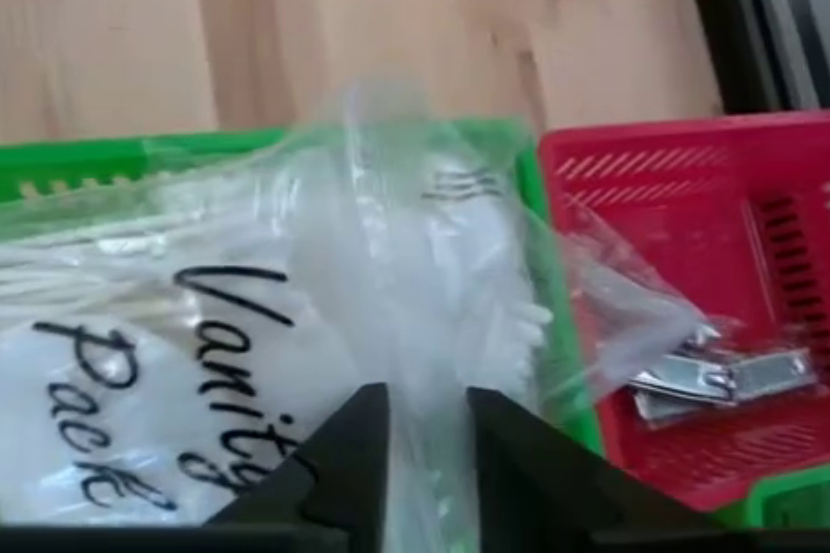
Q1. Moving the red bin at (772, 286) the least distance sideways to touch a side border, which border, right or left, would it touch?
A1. Right

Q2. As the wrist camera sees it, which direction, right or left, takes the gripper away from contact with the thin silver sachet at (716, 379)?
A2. Left

